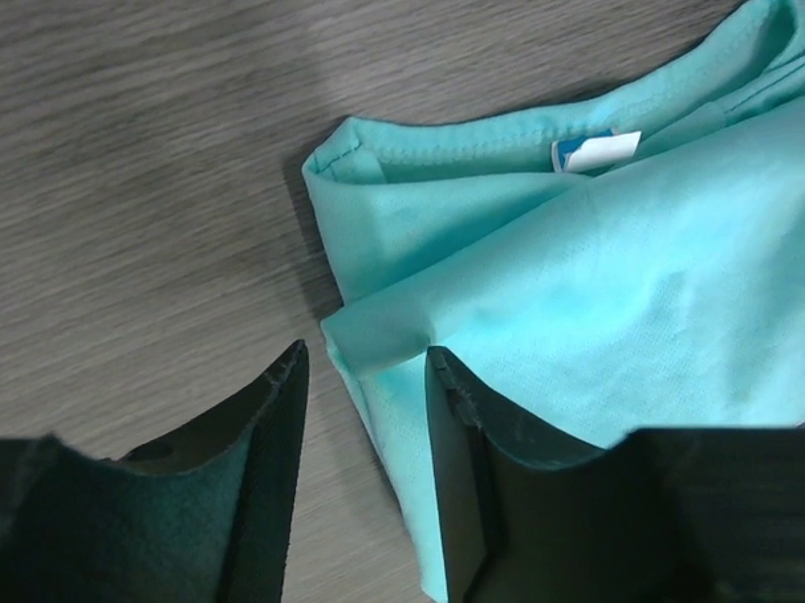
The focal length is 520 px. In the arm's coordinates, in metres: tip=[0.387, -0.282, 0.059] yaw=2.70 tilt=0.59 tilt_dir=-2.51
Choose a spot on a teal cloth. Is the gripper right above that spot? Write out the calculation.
Teal cloth: at (626, 297)
Going straight down, the gripper lands at: (357, 331)
Gap right in the picture ≈ 0.102 m
Gap up in the picture ≈ 0.000 m
Picture right, in the arm's axes = (cos(yaw), sin(yaw)) = (cos(2.70), sin(2.70)) = (-0.904, 0.427)
Picture up, in the arm's axes = (-sin(yaw), cos(yaw)) = (-0.427, -0.904)
Move = gap right · picture right + gap up · picture up = 0.102 · (-0.904, 0.427) + 0.000 · (-0.427, -0.904) = (-0.092, 0.044) m
New position = tip + move = (0.387, -0.282) + (-0.092, 0.044) = (0.295, -0.238) m
Distance to move = √((-0.092)² + 0.044²) = 0.102 m
Lined up (within 0.02 m)? 0.102 ≥ 0.02, so no
